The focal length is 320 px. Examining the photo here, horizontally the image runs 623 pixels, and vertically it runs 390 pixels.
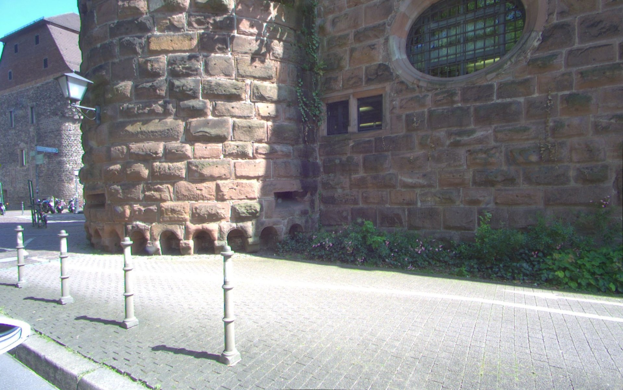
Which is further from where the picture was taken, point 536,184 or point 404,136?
point 404,136

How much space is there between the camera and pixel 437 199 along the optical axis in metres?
6.66

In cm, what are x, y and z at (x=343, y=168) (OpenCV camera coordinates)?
(77, -77, 772)

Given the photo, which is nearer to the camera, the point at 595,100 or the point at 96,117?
the point at 595,100

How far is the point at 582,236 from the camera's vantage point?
545 centimetres

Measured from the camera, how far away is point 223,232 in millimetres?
6839

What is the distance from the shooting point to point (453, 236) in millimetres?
6493

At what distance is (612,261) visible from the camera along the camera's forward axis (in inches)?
181

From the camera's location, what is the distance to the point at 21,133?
3881cm

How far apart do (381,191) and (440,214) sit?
4.39ft

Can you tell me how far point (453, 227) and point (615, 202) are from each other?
2.50 m

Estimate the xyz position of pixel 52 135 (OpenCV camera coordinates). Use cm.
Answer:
(-2929, -714, 3597)

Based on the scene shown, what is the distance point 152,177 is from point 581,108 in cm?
817

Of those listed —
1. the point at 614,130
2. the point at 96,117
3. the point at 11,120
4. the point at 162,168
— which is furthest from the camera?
the point at 11,120

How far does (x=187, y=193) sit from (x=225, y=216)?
923mm

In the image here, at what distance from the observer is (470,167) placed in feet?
20.9

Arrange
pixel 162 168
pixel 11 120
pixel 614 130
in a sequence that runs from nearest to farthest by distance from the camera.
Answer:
pixel 614 130 < pixel 162 168 < pixel 11 120

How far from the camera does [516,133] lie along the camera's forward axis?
5922 millimetres

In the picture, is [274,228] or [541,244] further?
[274,228]

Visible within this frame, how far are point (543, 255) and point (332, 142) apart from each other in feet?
15.7

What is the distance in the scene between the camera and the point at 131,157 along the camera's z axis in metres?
6.89

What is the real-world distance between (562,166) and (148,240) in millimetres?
8133

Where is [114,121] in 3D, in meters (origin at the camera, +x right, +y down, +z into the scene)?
(-4.36, -1.70, 7.03)
